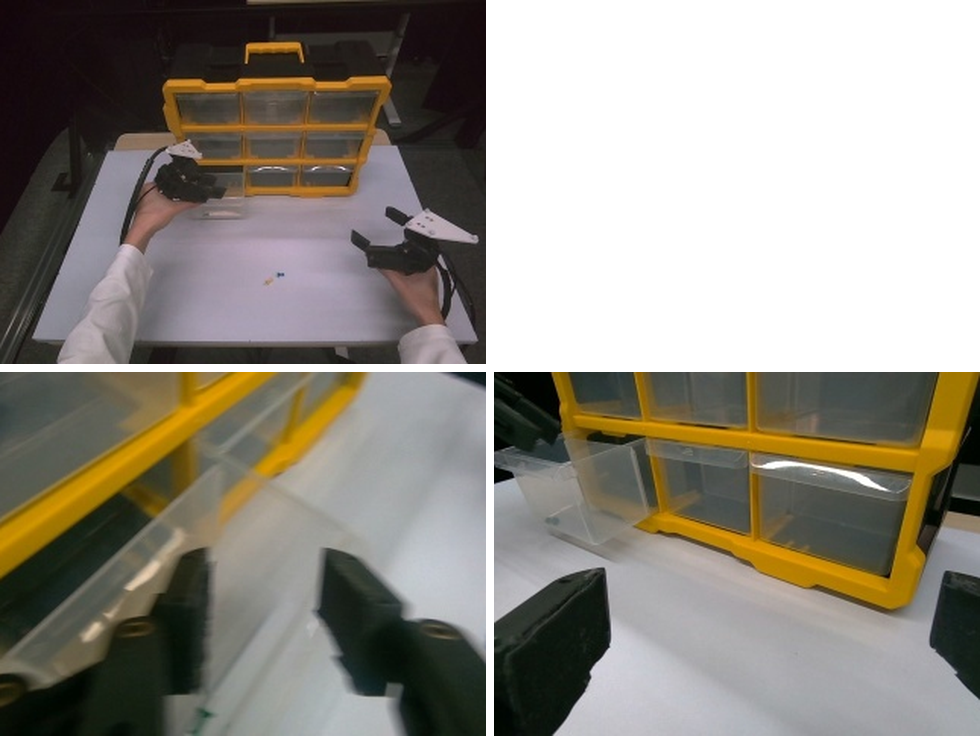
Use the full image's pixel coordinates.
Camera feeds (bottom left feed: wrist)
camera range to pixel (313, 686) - 20.2 cm.
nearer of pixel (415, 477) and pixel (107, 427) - Pixel (107, 427).
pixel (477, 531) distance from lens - 28.5 cm.
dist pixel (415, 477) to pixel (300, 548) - 15.0 cm.
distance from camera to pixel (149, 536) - 13.3 cm.
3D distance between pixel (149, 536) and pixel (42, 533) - 3.9 cm.
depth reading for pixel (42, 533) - 10.8 cm.
